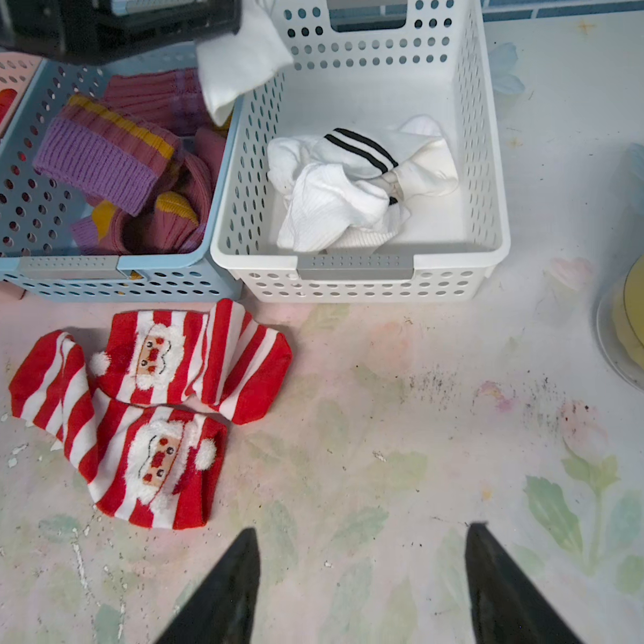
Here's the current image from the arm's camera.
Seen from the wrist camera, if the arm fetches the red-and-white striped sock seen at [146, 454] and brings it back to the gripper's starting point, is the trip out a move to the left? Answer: yes
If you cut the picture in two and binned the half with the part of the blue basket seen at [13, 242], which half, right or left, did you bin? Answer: left
